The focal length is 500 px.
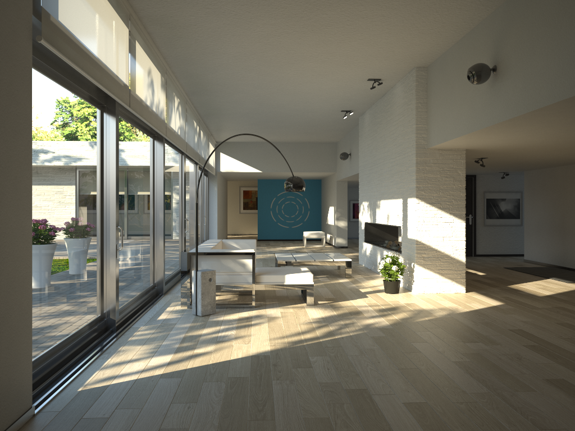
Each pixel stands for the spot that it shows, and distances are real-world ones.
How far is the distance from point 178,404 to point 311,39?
4190 mm

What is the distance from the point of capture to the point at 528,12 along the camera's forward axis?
4.19 m

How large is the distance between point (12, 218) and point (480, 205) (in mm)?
11130

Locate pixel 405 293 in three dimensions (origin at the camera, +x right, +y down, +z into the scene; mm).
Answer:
(1597, 1137, 6728)

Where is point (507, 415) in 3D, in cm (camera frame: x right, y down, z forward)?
(121, 114, 274)

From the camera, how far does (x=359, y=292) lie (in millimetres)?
6773

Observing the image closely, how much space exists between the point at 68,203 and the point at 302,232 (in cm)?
1415

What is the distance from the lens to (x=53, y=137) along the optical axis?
11.7ft

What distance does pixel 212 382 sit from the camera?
3265 mm

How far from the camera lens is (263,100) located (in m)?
8.78

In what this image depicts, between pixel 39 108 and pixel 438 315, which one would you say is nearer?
pixel 39 108

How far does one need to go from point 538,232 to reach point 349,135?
15.7 ft

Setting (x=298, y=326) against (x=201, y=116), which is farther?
(x=201, y=116)

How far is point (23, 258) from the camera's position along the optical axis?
2.64 meters

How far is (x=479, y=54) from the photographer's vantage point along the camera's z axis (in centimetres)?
512

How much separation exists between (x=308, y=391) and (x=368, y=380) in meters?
0.45

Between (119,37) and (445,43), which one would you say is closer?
(119,37)

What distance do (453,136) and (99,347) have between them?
4.34 metres

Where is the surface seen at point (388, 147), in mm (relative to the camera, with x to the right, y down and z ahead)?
(1639, -996, 8096)

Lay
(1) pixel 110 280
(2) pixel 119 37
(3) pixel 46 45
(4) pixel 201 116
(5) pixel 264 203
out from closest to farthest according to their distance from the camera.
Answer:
(3) pixel 46 45
(2) pixel 119 37
(1) pixel 110 280
(4) pixel 201 116
(5) pixel 264 203

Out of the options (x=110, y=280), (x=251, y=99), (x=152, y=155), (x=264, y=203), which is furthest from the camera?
(x=264, y=203)

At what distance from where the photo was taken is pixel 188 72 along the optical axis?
6975 mm

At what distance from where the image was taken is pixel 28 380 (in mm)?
2694
